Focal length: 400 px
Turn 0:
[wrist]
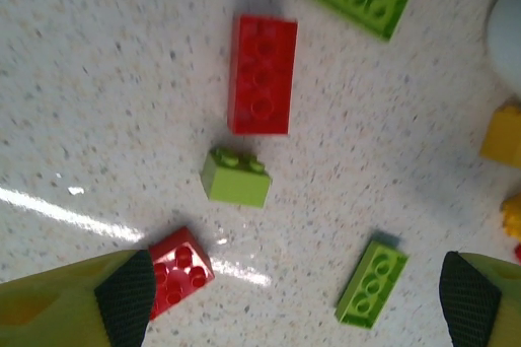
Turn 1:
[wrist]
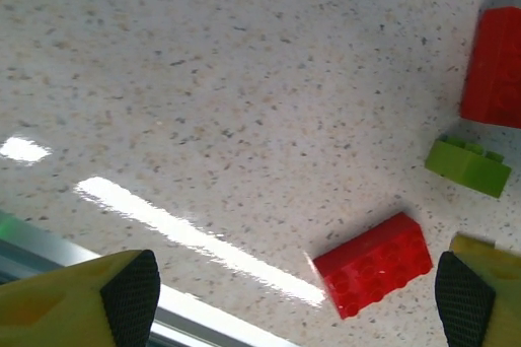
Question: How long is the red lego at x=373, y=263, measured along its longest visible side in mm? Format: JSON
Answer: {"result_mm": 63}

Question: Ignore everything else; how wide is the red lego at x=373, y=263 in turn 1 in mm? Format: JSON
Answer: {"result_mm": 36}

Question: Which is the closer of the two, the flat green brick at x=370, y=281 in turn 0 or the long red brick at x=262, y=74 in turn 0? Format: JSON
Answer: {"result": "long red brick"}

